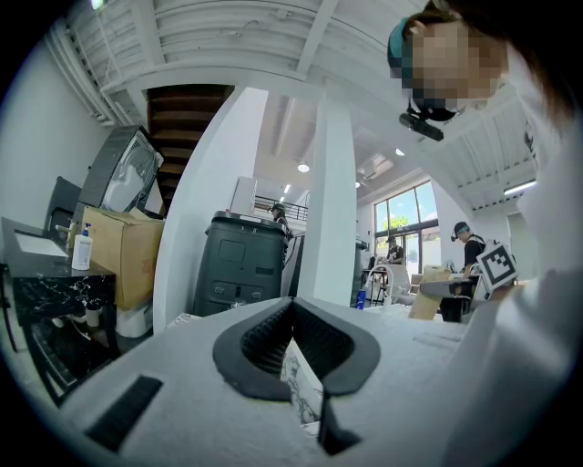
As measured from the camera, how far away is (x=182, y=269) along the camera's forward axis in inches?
30.01

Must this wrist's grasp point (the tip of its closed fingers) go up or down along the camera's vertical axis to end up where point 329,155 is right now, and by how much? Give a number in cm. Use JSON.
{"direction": "up", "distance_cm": 49.9}

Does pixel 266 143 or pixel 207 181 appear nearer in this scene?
pixel 207 181

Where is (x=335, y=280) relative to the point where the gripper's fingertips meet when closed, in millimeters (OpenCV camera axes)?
(197, 182, 507)

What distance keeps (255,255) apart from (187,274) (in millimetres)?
551

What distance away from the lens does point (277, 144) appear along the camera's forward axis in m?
5.546

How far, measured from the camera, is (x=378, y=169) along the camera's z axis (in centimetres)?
516.9

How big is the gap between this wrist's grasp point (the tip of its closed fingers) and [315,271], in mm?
534

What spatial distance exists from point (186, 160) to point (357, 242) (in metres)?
2.480

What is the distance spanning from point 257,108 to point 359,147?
4.473m

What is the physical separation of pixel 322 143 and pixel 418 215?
19.331 feet

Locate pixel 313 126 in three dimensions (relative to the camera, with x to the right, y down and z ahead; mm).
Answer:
(854, -4184, 4697)

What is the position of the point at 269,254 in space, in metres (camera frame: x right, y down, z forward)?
(-0.151, 0.156, 0.882)

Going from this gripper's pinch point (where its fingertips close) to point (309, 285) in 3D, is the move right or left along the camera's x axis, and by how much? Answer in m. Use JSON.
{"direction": "right", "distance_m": 0.075}

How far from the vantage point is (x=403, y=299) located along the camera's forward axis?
136.7 centimetres

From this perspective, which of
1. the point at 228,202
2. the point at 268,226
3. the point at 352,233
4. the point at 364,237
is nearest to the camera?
the point at 352,233

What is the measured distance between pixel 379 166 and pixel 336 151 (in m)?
5.957

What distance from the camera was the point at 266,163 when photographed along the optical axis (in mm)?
5828

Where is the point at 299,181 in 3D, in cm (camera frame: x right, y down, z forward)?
(31.7, -228.1, 618.6)

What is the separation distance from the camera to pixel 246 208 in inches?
74.56

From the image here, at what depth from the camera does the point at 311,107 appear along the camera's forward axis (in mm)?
3905

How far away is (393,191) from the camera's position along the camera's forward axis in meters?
5.316

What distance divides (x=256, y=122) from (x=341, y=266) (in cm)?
260.6

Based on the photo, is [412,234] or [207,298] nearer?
[207,298]

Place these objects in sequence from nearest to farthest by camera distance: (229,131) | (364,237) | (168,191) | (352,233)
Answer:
(352,233) → (229,131) → (168,191) → (364,237)

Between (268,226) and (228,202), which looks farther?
(228,202)

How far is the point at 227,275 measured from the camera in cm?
77.5
